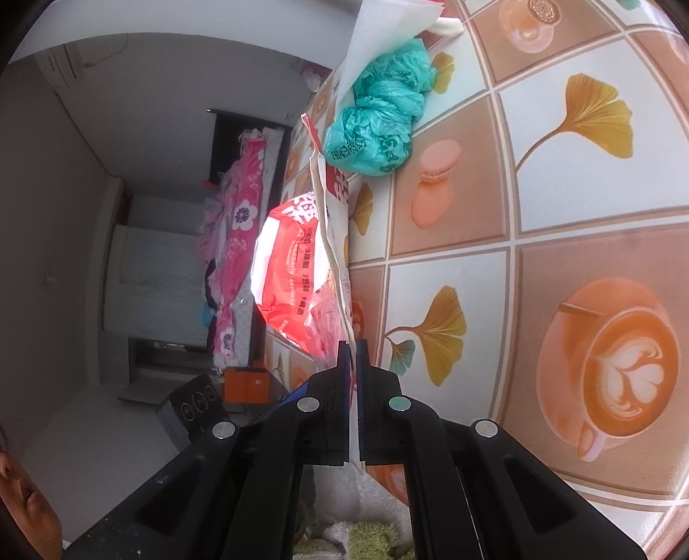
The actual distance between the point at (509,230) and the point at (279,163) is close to 2358 mm.
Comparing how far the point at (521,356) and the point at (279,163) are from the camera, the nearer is the point at (521,356).
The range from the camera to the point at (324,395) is 87 mm.
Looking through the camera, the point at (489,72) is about 132 mm away.
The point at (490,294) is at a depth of 130 mm.
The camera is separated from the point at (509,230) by 123 mm.
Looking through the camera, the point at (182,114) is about 1842 mm away.
